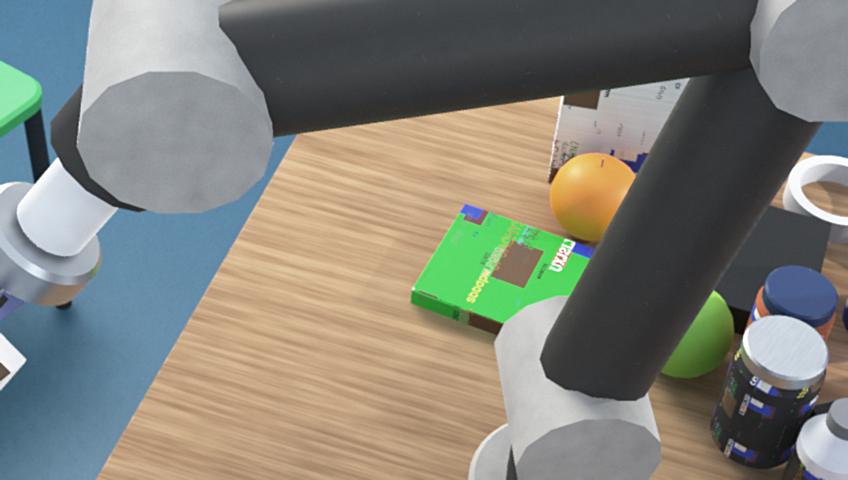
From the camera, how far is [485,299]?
1249mm

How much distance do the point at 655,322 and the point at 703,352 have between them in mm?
279

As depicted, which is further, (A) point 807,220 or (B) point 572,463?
(A) point 807,220

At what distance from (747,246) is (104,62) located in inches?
28.49

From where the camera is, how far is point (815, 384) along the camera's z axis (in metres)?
1.097

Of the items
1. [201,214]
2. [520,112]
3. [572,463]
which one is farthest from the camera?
[201,214]

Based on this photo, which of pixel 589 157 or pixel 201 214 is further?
pixel 201 214

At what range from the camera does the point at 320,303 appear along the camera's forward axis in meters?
1.256

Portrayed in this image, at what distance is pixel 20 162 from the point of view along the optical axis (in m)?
2.635

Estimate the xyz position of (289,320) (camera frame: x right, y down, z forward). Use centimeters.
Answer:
(-11.6, 7.0, 123.9)

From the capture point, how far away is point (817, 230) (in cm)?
131.9

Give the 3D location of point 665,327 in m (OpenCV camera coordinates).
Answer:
(0.154, 0.056, 0.915)

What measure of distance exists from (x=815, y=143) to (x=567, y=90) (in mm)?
2167

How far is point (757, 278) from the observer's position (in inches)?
50.00

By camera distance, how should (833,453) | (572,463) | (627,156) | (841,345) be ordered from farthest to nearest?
1. (627,156)
2. (841,345)
3. (833,453)
4. (572,463)

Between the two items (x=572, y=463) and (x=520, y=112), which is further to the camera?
(x=520, y=112)

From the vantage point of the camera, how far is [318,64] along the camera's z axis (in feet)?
2.481

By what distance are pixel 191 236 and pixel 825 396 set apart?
1.519 meters

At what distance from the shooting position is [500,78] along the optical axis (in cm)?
76.2

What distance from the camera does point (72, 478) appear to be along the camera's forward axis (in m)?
2.160

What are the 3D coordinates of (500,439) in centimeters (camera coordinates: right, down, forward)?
(6.0, 15.6, 112.2)

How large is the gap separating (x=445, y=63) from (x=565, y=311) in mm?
266

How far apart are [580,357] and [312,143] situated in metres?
0.528
